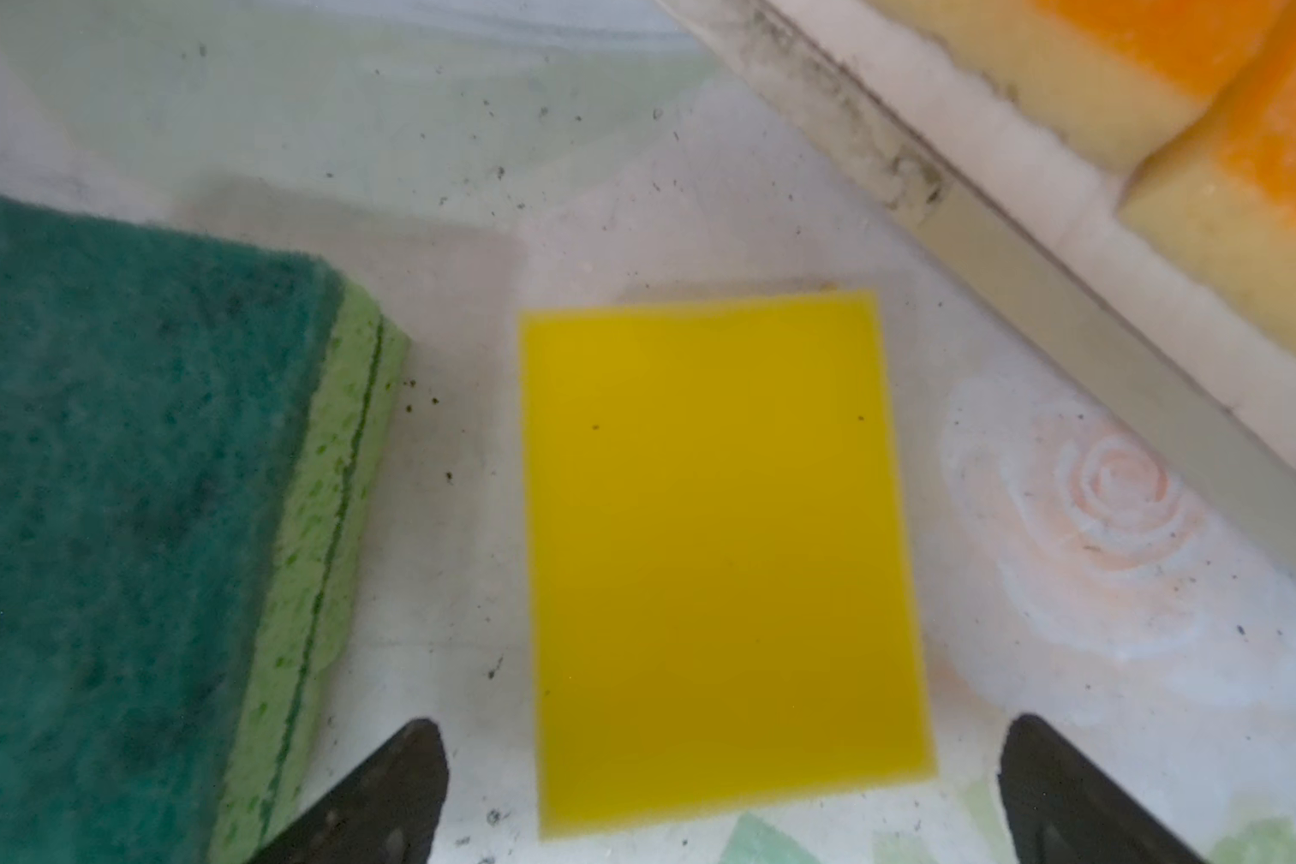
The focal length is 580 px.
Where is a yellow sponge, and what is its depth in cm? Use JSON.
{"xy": [717, 553], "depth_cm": 10.4}
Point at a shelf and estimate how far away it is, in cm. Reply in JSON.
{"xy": [1039, 225], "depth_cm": 8.0}
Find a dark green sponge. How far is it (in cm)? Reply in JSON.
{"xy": [103, 509], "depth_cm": 8.5}
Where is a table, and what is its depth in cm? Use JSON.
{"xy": [1170, 732], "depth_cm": 13.9}
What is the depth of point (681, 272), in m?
0.141
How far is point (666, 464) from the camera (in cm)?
10.5
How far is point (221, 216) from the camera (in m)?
0.131
